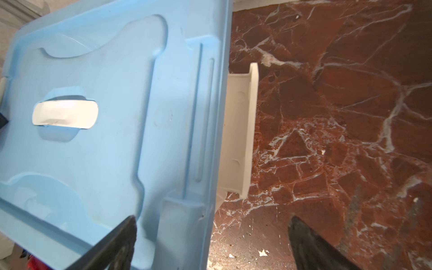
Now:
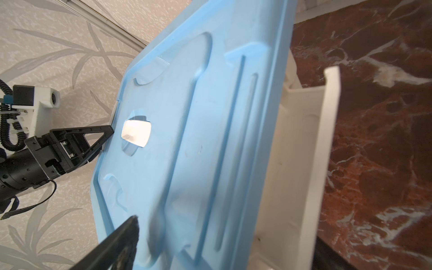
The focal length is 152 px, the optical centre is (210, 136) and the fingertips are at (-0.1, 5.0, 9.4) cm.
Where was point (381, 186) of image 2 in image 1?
[269, 126]
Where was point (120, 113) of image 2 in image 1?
[19, 94]
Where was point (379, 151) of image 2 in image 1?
[267, 106]
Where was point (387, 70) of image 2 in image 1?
[266, 56]
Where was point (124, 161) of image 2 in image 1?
[55, 150]
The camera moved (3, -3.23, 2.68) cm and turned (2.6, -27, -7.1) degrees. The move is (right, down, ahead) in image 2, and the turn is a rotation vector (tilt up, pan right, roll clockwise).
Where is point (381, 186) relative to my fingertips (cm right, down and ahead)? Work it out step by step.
In image 1: (269, 126)
Lens distortion: small, but non-square pixels can throw off triangulation
Depth by eye: about 15.1 cm
Right of the camera: about 17.1 cm
Down from the camera: about 4.7 cm
From the fingertips = (right, down, depth) - fingertips = (17.1, 4.7, 15.1) - (-0.1, 5.0, 9.4) = (17.2, -0.3, 5.7) cm
Between the fingers? no
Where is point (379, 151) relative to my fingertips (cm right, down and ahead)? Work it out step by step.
In image 1: (267, 106)
Lens distortion: small, but non-square pixels can throw off triangulation
Depth by eye: about 15.8 cm
Right of the camera = (x - centre x) * depth / focal length = (379 - 210) * 15.8 / 152 = 17.6 cm
Down from the camera = (y - centre y) * depth / focal length = (151 - 136) * 15.8 / 152 = 1.6 cm
From the fingertips = (right, down, depth) - fingertips = (17.6, 1.6, 15.8) - (-0.1, 5.0, 9.4) = (17.7, -3.4, 6.4) cm
Between the fingers? no
